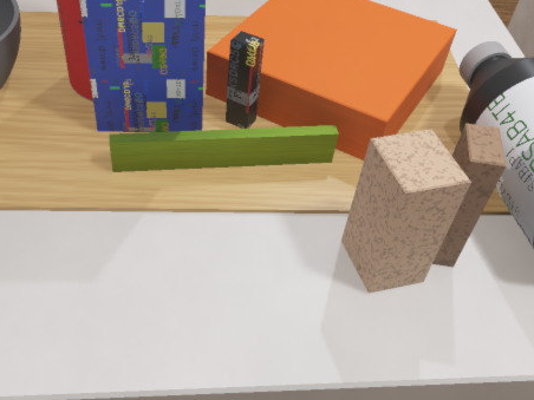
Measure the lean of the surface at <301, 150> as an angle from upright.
0 degrees
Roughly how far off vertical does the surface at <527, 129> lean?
40 degrees
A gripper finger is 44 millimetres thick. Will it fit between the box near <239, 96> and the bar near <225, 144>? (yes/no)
No
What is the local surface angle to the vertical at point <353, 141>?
0 degrees
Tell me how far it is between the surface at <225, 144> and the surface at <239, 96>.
41 millimetres
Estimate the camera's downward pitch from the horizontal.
45 degrees
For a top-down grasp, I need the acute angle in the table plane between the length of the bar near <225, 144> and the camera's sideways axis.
9 degrees
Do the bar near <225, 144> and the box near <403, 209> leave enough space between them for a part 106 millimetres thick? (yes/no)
No
